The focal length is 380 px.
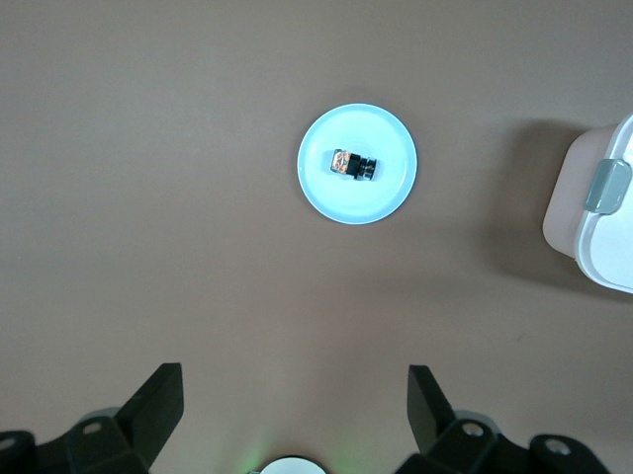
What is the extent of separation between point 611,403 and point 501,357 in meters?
0.22

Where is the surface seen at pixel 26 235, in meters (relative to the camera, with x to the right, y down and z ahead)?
(-0.506, -0.010, 0.655)

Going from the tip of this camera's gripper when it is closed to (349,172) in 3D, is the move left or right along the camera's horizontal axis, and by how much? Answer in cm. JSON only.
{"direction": "right", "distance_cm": 5.6}

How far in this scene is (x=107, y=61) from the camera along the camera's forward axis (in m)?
0.60

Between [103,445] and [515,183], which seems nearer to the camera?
[103,445]

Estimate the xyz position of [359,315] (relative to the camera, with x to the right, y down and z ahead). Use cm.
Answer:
(6.9, 12.9, 66.5)

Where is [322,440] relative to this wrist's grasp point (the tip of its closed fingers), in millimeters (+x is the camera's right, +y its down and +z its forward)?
(16, 313, 550)

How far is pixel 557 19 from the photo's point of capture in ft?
1.86

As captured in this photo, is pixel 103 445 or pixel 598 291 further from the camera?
pixel 598 291

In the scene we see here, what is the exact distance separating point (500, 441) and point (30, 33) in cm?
79.5

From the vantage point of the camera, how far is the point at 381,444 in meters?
0.71

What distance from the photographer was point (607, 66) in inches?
22.73

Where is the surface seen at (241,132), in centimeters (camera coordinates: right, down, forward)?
(-12.5, -17.4, 61.3)

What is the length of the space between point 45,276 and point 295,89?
0.54 metres

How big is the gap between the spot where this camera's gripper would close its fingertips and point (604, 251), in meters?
0.48

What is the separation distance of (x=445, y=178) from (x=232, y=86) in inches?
14.48

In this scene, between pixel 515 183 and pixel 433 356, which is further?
pixel 433 356

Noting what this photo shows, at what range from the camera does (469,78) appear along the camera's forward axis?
58.7 cm

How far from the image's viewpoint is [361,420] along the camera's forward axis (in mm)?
704

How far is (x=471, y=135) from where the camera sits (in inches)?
23.74

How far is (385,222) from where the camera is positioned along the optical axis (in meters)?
0.63

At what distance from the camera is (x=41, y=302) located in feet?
2.22

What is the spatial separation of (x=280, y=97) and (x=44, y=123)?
389 millimetres

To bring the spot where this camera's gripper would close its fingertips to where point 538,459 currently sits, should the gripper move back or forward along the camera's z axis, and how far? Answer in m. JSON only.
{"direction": "back", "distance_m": 0.070}

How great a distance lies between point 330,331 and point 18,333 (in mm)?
567
